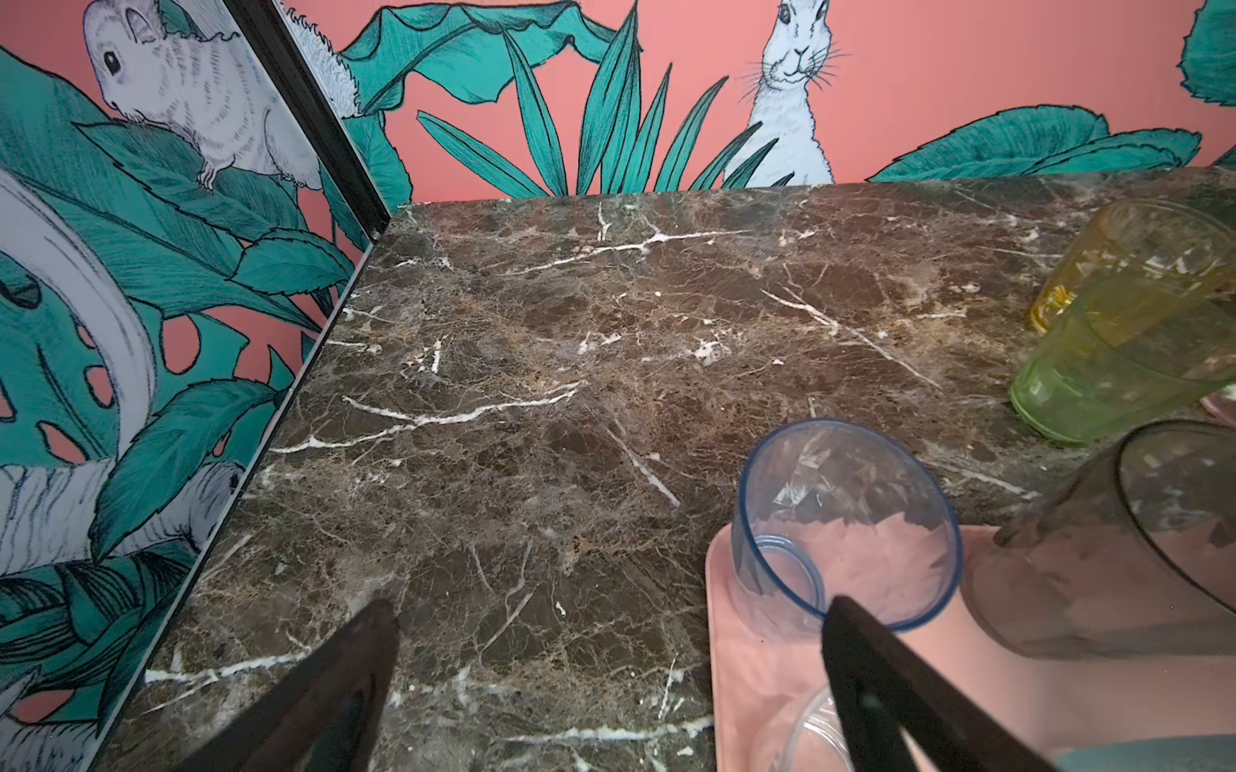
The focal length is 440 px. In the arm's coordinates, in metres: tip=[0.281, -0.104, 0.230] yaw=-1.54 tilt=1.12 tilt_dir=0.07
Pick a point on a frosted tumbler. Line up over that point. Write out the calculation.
Frosted tumbler: pixel (1104, 574)
Going straight down, the gripper lands at: (626, 693)
Gap right in the picture ≈ 0.204 m
Gap up in the picture ≈ 0.030 m
Picture right, in the arm's axes = (cos(yaw), sin(yaw)) = (cos(-1.54), sin(-1.54)) = (0.031, -1.000)
Picture up, in the arm's axes = (-sin(yaw), cos(yaw)) = (1.000, 0.031)
Move = gap right * picture right + gap up * picture up = 0.204 * (0.031, -1.000) + 0.030 * (1.000, 0.031) = (0.036, -0.203) m
Target = tip + move = (0.281, -0.104) + (0.036, -0.203) = (0.317, -0.307) m
Length of the move = sqrt(0.036^2 + (-0.203)^2) = 0.206 m
Already lined up (within 0.02 m)? 0.206 >= 0.02, so no
